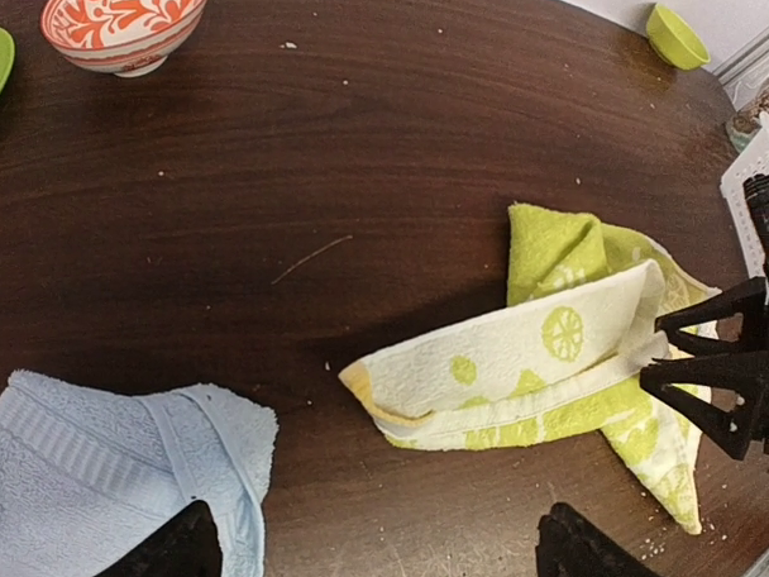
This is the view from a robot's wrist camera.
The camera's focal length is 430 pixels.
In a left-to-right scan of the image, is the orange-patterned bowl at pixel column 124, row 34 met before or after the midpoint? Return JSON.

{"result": "before"}

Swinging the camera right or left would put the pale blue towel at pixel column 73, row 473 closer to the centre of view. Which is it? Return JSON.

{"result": "left"}

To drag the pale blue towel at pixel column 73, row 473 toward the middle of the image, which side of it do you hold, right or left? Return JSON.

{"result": "right"}

